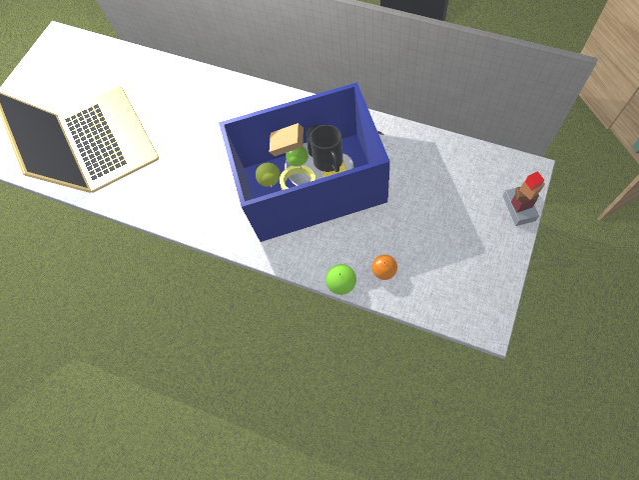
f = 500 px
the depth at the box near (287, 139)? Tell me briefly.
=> The camera is 1.33 meters from the box near (287, 139).
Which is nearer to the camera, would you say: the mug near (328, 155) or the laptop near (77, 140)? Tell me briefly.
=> The mug is nearer.
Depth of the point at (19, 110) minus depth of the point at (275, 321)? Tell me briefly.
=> -0.51 meters, approximately.
